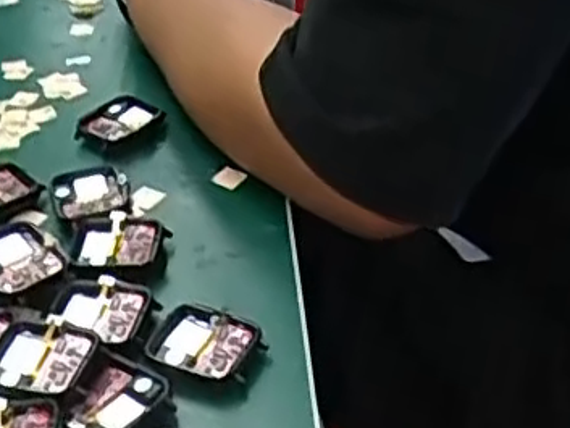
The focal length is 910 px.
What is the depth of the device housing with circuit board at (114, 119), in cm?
53.4
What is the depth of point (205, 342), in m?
0.386
